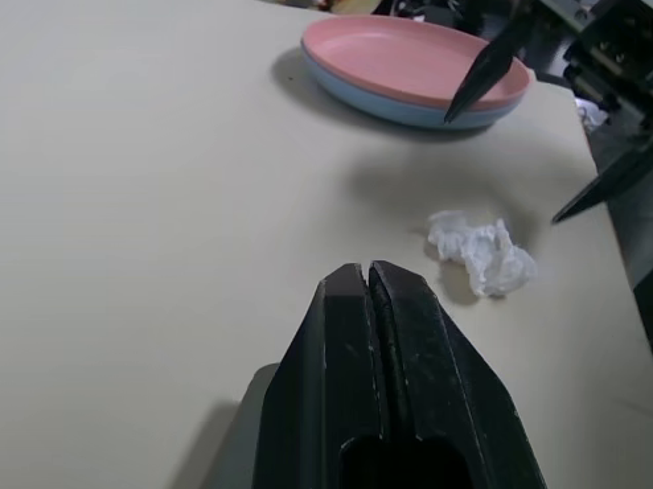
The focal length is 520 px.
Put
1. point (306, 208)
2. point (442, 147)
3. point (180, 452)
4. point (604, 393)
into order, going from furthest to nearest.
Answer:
point (442, 147) → point (306, 208) → point (604, 393) → point (180, 452)

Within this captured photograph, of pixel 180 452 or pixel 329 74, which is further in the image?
pixel 329 74

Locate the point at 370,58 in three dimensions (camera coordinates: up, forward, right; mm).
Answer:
(166, 463, 39)

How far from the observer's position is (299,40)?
1.591ft

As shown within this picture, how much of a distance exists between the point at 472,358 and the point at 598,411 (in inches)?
7.16

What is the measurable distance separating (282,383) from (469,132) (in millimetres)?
364

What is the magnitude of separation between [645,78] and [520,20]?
70mm

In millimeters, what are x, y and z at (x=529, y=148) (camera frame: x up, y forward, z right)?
(73, 395, 153)

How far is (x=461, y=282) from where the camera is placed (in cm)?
26.3

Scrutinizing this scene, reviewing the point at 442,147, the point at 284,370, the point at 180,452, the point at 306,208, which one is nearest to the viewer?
the point at 284,370

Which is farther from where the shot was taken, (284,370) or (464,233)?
(464,233)

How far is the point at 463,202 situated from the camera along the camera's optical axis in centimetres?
31.8

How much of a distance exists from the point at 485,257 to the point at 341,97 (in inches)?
7.07

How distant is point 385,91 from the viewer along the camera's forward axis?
0.360 metres

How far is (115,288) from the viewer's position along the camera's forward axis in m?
0.216

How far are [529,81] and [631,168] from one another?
18.6 centimetres

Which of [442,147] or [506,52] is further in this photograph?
[442,147]

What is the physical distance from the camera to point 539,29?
26.5 centimetres

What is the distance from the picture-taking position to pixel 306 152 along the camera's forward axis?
332 mm

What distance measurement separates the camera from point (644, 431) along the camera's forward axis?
0.697ft

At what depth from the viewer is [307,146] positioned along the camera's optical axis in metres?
0.340

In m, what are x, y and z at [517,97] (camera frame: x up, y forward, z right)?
(0.112, 0.393, 0.144)

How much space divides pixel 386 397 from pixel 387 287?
1.9 centimetres
